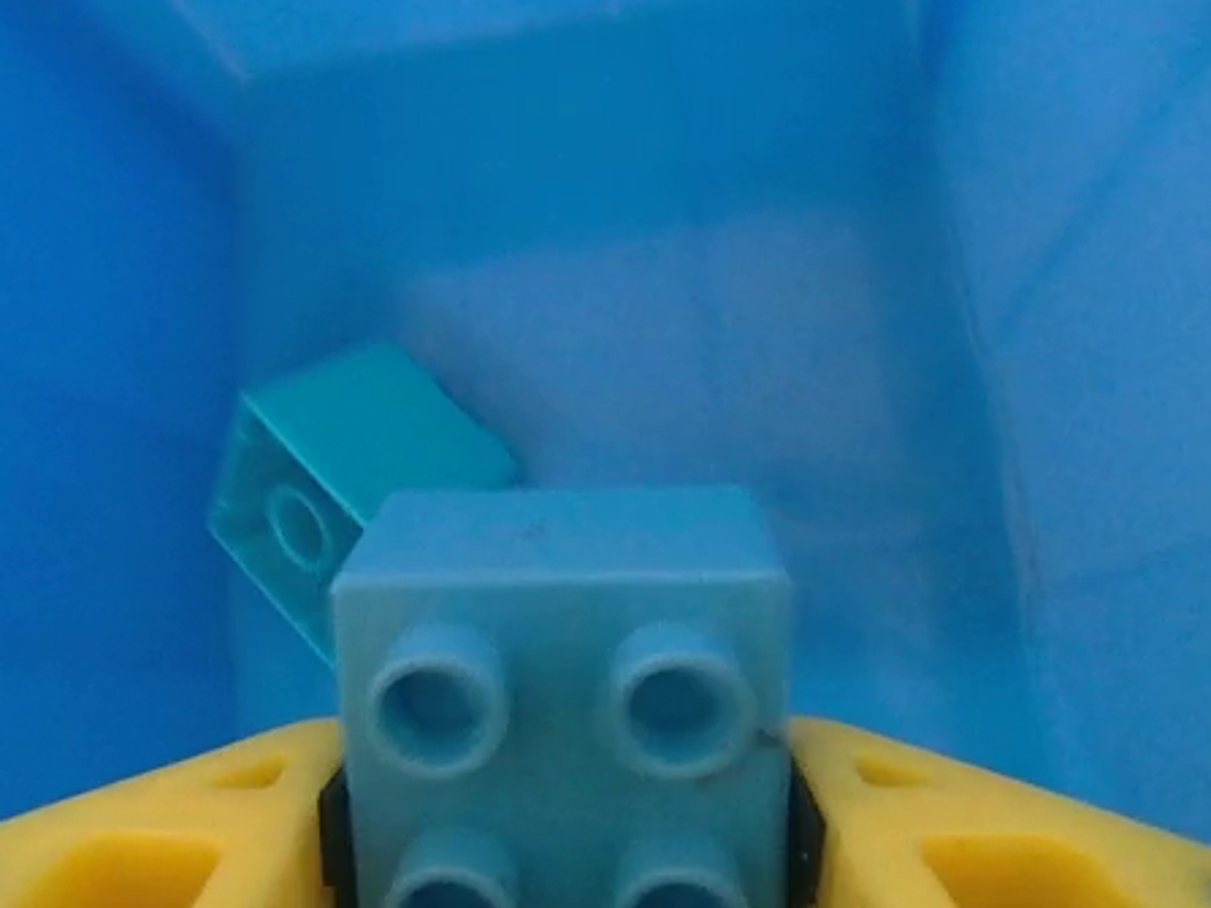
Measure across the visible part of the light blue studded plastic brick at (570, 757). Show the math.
Physical size ≈ 3.0 cm
Edge pixels: (348, 757), (789, 757)
Size in pixels = 789 − 348 = 441 px
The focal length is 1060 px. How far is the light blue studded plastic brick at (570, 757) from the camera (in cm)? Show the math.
Depth = focal length × physical size / size in pixels = 1060 × 3.0 / 441 = 7.2 cm
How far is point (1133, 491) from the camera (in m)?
0.118
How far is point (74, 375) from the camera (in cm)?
14.3
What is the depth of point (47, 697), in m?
0.129
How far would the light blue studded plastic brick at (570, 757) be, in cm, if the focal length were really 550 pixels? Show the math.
Depth = focal length × physical size / size in pixels = 550 × 3.0 / 441 = 3.7 cm
